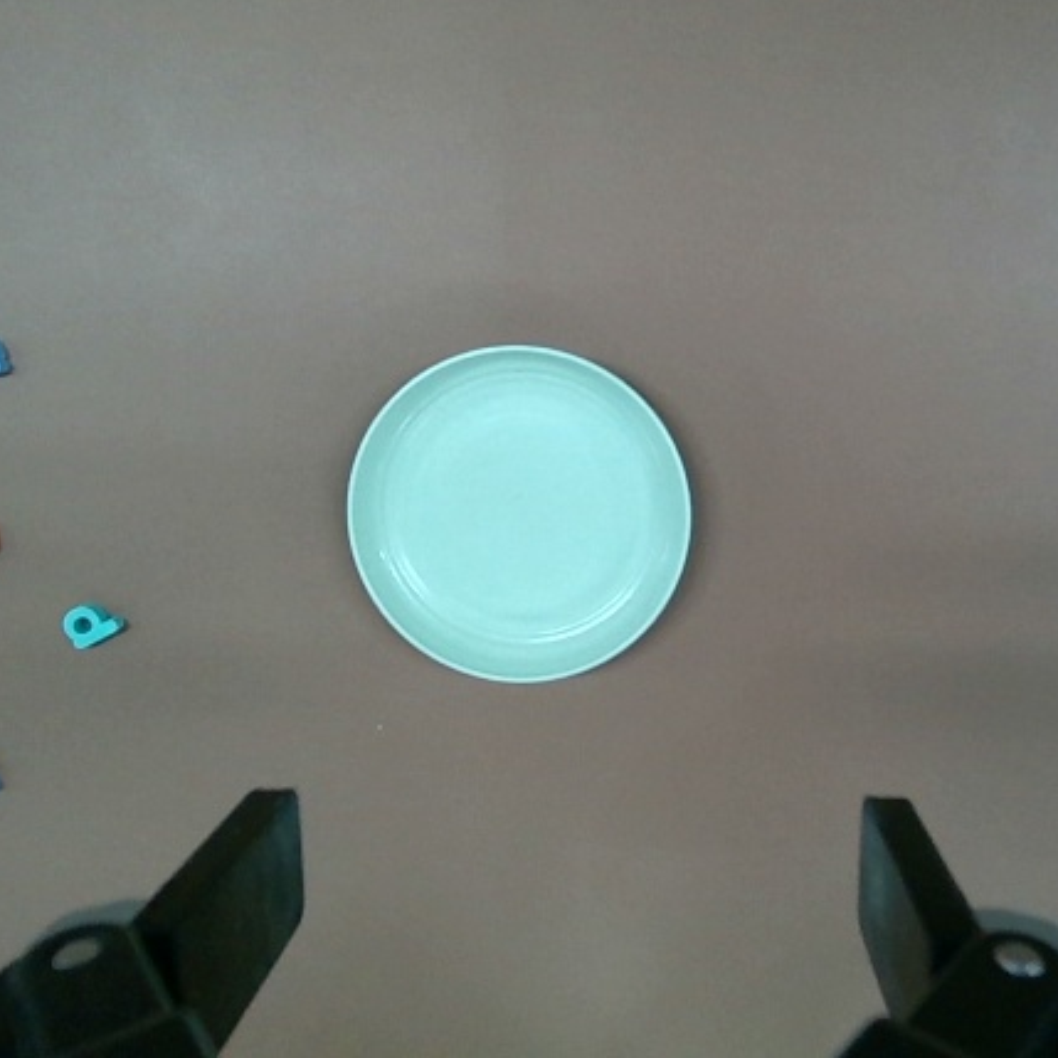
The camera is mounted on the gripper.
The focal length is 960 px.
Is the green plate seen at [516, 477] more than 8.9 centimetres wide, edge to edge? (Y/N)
Y.
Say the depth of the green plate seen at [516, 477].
56.9 centimetres.
